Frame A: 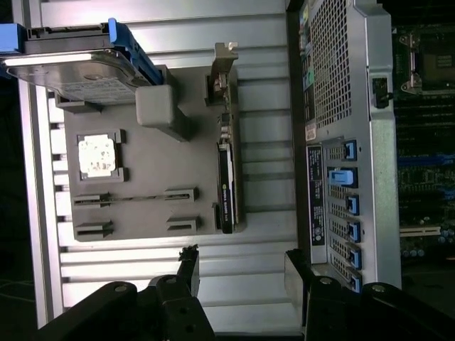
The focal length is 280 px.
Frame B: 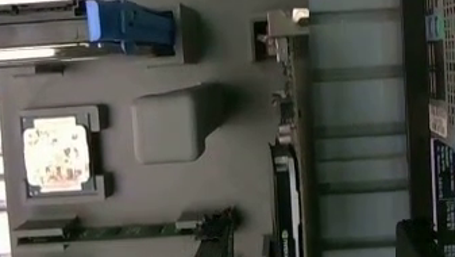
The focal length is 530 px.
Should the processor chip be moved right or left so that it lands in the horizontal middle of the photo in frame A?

right

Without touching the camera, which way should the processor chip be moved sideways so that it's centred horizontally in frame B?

right

